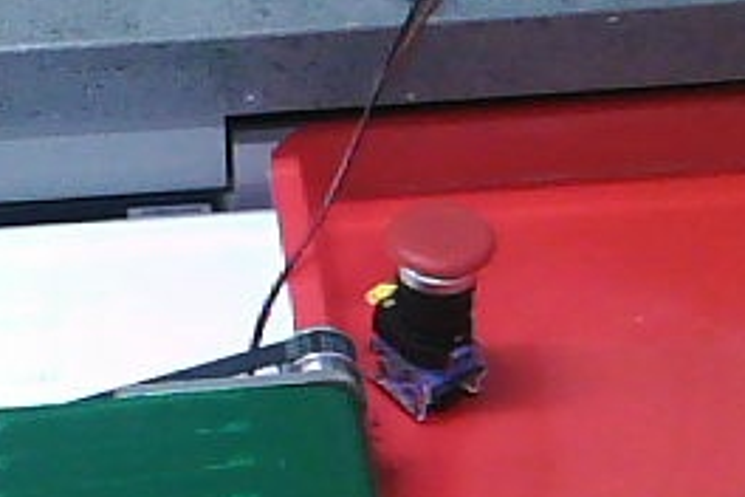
**How far is the red button from me, looking through this camera? No need to be exact. Write numbers in words.**
Nineteen inches

**Does the red button fit in 3 inches of space side to side? (yes/no)**
Yes

